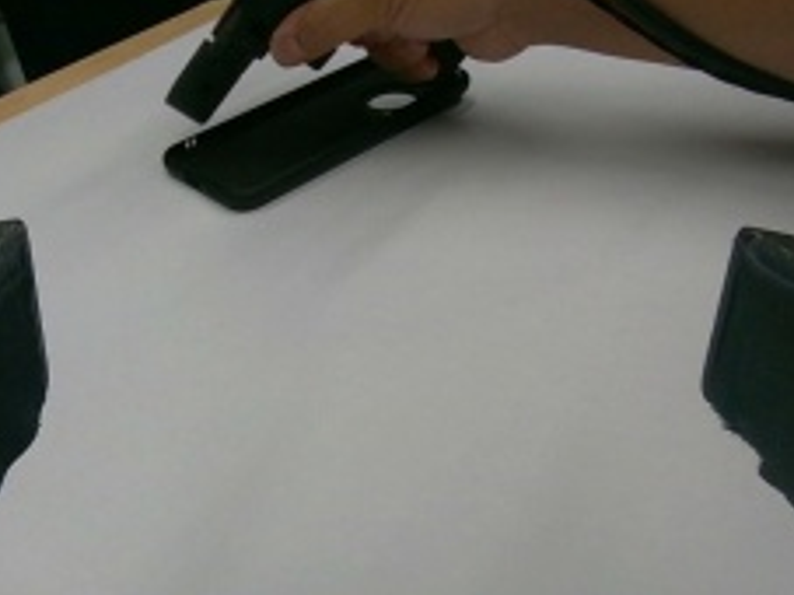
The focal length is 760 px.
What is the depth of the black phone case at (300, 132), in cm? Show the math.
Physical size ≈ 14.6 cm
Endpoints: (192, 187), (455, 56)
Apparent size = √((455 - 192)² + (187 - 56)²) = 294 px
Distance = focal length × physical size / apparent size = 760 × 14.6 / 294 = 37.7 cm
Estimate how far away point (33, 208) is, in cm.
39.1
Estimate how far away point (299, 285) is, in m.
0.309
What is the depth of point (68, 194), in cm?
39.9
